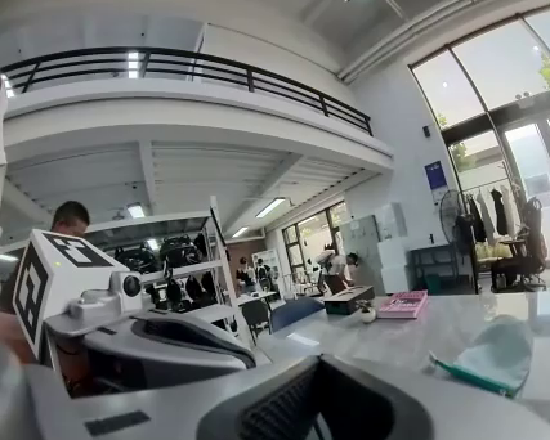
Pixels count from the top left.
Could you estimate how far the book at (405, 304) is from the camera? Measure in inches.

22.6 in or so.

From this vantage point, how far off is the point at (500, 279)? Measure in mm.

It's roughly 1372 mm from the lens.

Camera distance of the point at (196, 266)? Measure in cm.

About 145.5 cm.

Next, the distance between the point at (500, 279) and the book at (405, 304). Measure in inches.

Approximately 99.2 in.

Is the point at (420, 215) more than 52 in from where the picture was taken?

yes

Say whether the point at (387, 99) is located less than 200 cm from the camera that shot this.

no

